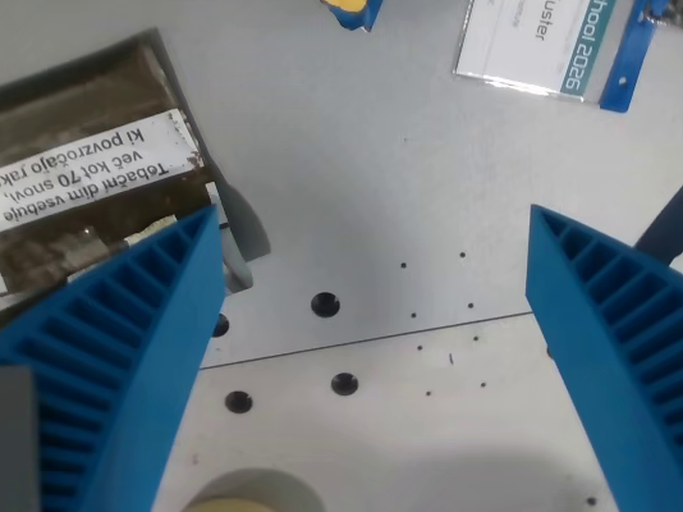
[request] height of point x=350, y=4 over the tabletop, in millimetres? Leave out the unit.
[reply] 28
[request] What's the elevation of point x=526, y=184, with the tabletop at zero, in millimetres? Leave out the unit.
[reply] 0
